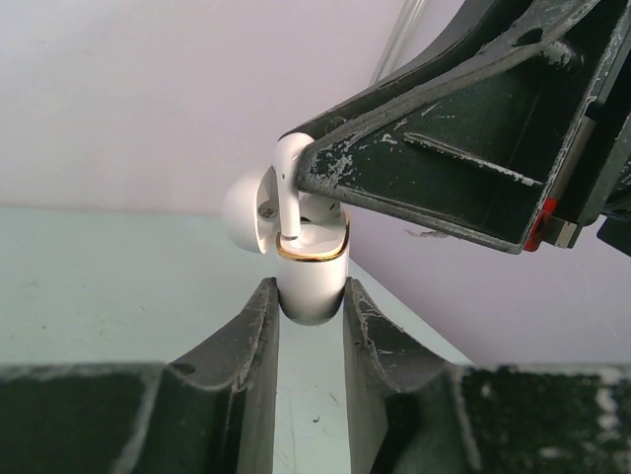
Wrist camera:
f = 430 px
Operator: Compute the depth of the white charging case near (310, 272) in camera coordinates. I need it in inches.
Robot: About 4.9 in
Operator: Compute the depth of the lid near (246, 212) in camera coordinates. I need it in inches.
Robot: About 4.9 in
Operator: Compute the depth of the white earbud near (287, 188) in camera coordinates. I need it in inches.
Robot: About 4.8 in
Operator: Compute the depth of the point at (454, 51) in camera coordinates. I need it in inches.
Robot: About 5.8 in
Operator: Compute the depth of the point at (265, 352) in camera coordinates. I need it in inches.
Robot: About 3.6 in
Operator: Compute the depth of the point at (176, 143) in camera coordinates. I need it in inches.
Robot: About 27.1 in
